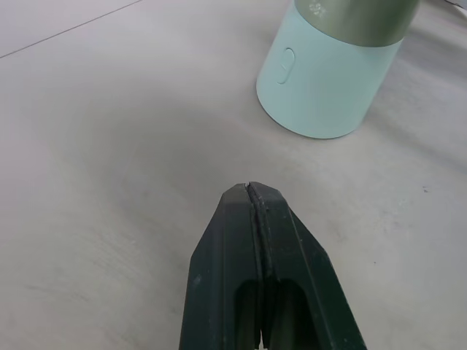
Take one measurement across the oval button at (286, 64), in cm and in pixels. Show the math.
Actual size ~ 2.0 cm
Edges: (284, 82), (289, 48)
Size in pixels = sqrt((289 - 284)**2 + (82 - 48)**2) = 34 px
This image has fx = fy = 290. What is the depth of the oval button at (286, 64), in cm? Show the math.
Depth = focal length * actual size / size in pixels = 290 * 2.0 / 34 = 17.1 cm
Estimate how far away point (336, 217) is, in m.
0.156
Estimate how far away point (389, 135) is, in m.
0.199
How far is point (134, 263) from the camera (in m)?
0.130
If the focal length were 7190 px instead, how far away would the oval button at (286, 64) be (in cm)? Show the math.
Depth = focal length * actual size / size in pixels = 7190 * 2.0 / 34 = 422.9 cm
